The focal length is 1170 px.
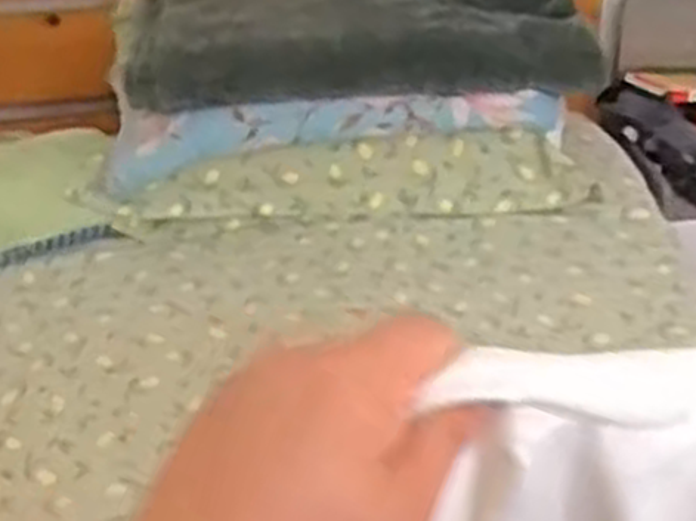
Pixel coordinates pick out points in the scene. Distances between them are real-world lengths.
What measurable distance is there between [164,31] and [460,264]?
0.514 meters

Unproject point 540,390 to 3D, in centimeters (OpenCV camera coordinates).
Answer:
(5.6, 3.8, 34.2)

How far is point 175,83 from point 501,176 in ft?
1.583

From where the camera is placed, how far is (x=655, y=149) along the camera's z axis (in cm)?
197.0

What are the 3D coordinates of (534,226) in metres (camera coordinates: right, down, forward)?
(0.267, -0.048, 1.683)

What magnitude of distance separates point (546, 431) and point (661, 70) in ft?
5.878

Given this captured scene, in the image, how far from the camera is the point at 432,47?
1567 mm

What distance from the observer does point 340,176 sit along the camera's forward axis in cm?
167.8

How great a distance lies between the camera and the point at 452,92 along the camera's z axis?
5.259 feet

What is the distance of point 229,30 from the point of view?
1566mm

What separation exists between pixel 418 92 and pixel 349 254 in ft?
0.816

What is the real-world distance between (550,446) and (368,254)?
1.308 meters

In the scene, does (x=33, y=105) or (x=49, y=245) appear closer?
(x=49, y=245)

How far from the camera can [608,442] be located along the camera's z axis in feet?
1.184

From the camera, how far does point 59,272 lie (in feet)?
5.326

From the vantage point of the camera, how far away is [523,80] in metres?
1.610

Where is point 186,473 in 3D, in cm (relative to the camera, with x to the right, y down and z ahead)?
(-4.4, 5.8, 31.7)

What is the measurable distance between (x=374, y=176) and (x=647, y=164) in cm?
51.7

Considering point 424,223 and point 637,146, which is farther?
point 637,146

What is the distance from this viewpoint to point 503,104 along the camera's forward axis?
5.329ft

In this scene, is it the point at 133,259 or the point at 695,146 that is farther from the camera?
the point at 695,146
